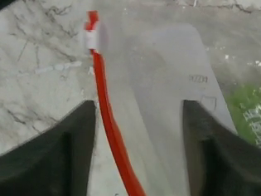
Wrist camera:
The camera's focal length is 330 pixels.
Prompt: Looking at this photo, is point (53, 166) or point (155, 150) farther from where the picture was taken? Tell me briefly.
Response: Point (155, 150), by depth.

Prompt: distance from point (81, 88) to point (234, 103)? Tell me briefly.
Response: Roughly 16.4cm.

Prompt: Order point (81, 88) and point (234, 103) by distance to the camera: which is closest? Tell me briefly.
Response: Point (234, 103), it seems.

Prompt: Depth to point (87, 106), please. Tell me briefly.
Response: 14.0cm.

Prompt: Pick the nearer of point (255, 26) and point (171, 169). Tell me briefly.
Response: Point (255, 26) is nearer the lens.

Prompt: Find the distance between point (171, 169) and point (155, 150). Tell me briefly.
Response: Roughly 2.5cm.

